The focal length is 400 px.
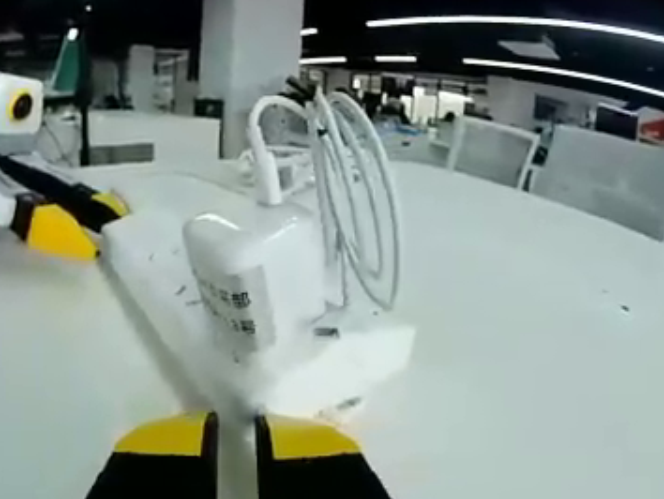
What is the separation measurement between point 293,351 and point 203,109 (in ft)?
16.571

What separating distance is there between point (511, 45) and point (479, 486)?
18.052 feet

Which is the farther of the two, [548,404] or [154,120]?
[154,120]

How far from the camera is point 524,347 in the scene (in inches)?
8.71

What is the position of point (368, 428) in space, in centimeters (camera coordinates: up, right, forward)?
(-7.1, 1.7, 14.7)

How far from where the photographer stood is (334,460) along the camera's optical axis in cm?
8.6

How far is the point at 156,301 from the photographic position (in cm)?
17.3

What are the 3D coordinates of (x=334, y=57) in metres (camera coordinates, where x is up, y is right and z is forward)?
(2.730, 0.149, 5.236)

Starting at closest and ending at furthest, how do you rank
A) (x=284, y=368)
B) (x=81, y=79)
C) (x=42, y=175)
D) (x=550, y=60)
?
(x=284, y=368) → (x=42, y=175) → (x=81, y=79) → (x=550, y=60)

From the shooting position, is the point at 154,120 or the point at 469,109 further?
the point at 469,109

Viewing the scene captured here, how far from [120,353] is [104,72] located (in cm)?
587.5

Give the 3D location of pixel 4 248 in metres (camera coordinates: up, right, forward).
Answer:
(0.000, -0.255, 0.236)

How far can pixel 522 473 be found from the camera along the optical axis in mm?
129

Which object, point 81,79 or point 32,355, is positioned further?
point 81,79

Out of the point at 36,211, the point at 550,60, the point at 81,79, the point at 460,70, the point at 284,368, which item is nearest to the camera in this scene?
the point at 284,368

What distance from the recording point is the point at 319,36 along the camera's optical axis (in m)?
5.184

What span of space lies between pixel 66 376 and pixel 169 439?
3.53 inches

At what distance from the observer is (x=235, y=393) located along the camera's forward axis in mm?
129

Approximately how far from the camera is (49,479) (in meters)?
0.088

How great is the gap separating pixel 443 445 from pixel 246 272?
106 millimetres

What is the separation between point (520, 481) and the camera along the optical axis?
0.412 ft

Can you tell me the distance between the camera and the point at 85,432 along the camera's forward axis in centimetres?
11.3

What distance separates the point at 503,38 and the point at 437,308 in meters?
5.390
